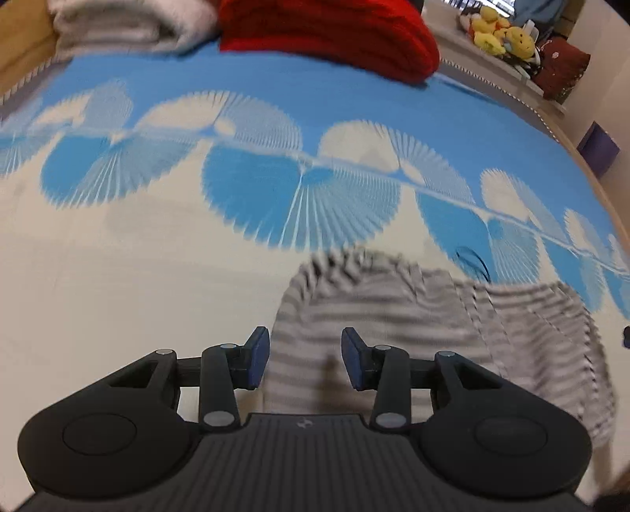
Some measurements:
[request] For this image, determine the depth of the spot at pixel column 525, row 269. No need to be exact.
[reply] 34 cm.
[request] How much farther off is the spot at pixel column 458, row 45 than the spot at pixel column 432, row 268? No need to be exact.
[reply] 56 cm.
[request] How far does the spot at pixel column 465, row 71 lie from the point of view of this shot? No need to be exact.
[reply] 90 cm.
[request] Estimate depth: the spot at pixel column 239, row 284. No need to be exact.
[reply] 26 cm.
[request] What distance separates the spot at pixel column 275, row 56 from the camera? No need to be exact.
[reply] 57 cm.
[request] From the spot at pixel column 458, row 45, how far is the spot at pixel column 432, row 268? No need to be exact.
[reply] 119 cm.
